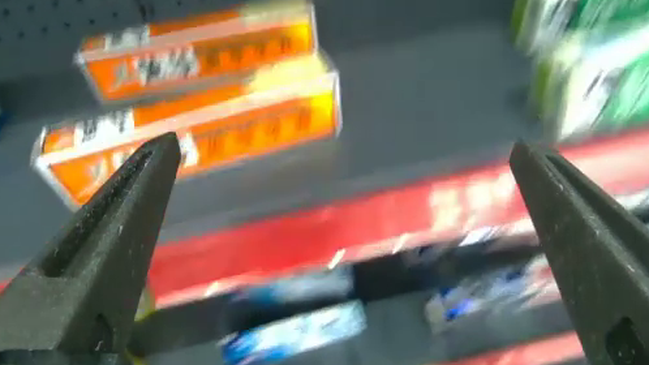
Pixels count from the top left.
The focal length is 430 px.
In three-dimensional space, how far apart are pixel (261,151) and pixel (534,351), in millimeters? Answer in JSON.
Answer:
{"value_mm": 504}
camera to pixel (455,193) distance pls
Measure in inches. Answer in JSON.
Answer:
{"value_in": 11.2}
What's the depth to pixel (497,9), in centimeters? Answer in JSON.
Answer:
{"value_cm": 39.3}
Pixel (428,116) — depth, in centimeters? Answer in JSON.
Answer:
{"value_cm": 31.1}
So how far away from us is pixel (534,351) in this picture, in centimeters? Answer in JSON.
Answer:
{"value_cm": 58.9}
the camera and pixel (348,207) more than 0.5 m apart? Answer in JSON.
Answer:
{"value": false}
